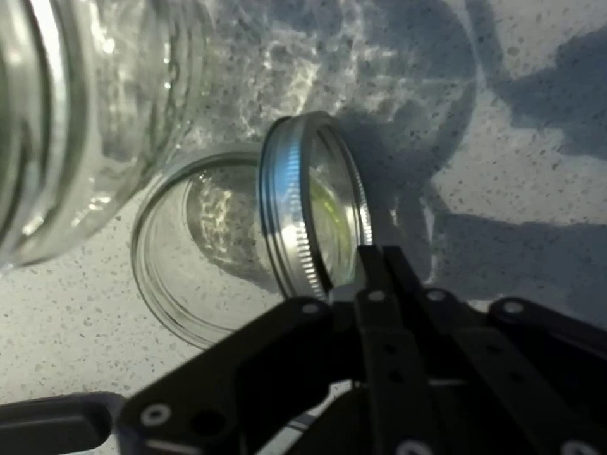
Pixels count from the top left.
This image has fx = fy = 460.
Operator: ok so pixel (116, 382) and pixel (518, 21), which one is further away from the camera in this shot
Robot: pixel (116, 382)
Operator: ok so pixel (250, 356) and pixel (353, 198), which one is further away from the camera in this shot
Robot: pixel (353, 198)
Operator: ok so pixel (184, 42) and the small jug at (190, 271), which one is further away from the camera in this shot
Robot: the small jug at (190, 271)
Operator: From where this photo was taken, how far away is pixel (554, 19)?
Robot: 21.3 cm
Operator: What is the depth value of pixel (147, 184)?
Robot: 22.4 cm
